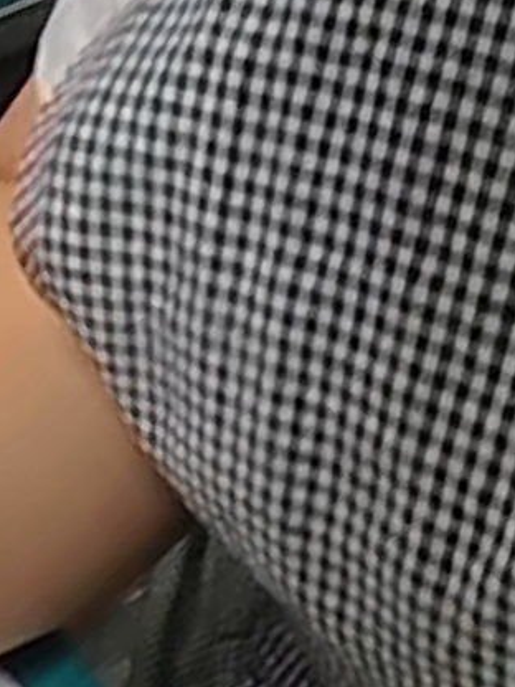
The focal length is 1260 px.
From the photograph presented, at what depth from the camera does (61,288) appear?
0.247 metres

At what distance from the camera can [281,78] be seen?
0.221 m

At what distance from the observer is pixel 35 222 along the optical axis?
0.244 metres

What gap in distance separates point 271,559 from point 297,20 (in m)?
0.098

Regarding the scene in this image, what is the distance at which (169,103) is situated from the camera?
229mm

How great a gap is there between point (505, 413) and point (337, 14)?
7.2 cm

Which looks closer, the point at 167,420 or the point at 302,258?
the point at 302,258

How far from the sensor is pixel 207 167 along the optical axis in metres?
0.227

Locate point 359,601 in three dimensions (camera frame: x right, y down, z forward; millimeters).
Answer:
(19, 48, 232)

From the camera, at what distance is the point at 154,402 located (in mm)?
252

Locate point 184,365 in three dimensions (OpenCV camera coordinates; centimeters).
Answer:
(-1.4, 0.4, 23.9)

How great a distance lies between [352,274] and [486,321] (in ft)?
0.080

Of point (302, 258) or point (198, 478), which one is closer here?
point (302, 258)

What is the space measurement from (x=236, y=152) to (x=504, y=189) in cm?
4.8

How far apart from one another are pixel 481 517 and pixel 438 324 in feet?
0.105

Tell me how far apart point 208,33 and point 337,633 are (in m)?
0.112

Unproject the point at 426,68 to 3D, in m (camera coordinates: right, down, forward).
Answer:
(0.026, -0.043, 0.209)

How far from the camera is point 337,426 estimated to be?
0.225 m

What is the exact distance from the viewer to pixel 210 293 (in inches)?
9.09

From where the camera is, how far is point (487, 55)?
205 mm
